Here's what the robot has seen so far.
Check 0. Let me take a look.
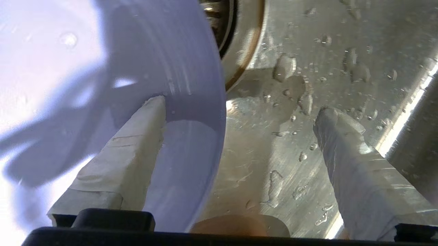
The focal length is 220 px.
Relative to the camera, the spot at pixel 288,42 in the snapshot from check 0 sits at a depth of 5.8 in.
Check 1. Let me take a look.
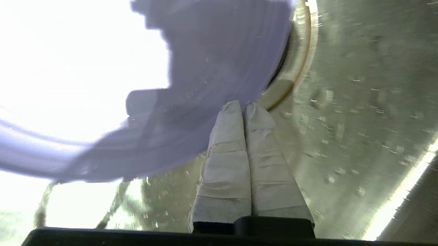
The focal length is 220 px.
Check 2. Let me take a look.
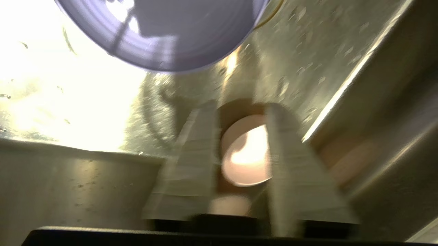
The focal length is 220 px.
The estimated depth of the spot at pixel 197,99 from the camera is 12.0 in.
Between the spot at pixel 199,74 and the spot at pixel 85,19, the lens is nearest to the spot at pixel 85,19.
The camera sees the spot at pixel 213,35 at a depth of 10.4 in.
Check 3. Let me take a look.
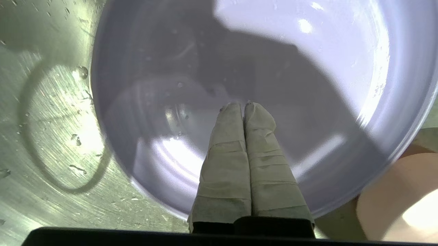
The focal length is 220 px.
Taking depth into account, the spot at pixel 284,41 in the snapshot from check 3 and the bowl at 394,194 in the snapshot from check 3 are 5.7 in apart.
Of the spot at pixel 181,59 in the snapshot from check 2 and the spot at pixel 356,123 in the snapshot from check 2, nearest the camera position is the spot at pixel 181,59 in the snapshot from check 2.
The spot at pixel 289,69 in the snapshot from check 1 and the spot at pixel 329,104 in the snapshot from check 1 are 1.9 in apart.
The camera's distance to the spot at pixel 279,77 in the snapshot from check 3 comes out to 6.3 in.
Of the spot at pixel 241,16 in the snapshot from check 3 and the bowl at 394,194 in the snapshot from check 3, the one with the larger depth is the bowl at 394,194 in the snapshot from check 3.
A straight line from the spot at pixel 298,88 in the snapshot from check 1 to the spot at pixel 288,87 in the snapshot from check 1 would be 0.4 in long.
